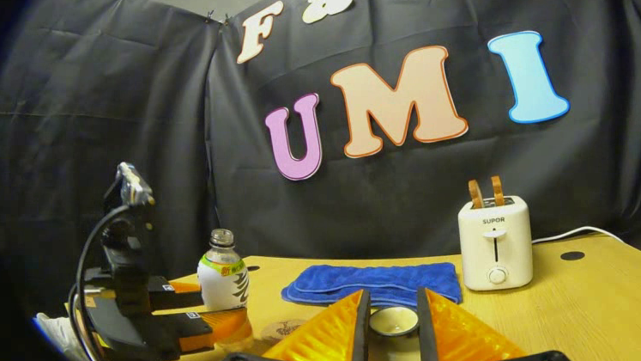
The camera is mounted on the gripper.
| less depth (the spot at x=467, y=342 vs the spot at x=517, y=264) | the spot at x=467, y=342 |
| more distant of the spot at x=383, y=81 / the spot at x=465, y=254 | the spot at x=383, y=81 |
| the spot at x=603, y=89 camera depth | 37.4 centimeters |
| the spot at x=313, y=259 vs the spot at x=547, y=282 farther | the spot at x=313, y=259 |
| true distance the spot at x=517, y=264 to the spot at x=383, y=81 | 70.7 centimeters |
